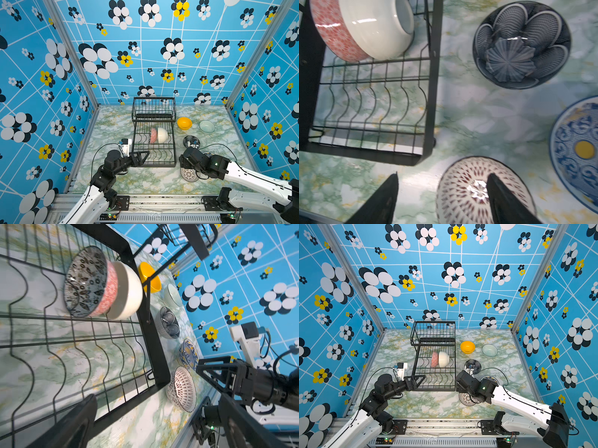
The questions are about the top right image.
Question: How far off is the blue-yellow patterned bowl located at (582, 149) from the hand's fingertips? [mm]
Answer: 213 millimeters

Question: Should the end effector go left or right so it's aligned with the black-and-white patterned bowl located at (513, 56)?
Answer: right

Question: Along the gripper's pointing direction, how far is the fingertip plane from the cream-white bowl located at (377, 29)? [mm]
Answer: 142 millimeters

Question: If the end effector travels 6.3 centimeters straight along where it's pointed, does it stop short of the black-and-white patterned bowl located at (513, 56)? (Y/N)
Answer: Y

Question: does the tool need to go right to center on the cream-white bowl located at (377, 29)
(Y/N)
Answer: N

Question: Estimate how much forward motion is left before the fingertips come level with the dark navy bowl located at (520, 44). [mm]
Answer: 155 millimeters

